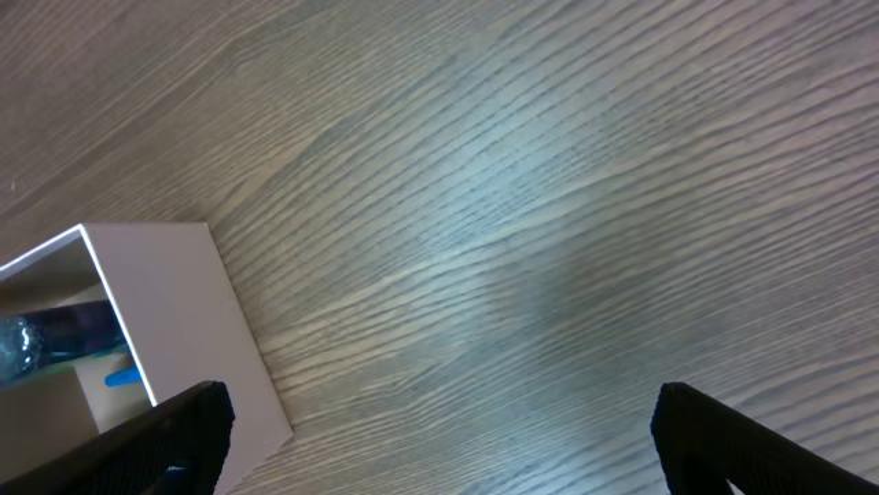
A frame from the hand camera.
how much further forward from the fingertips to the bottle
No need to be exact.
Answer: I'd say 17 cm.
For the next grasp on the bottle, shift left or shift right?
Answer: Should be left.
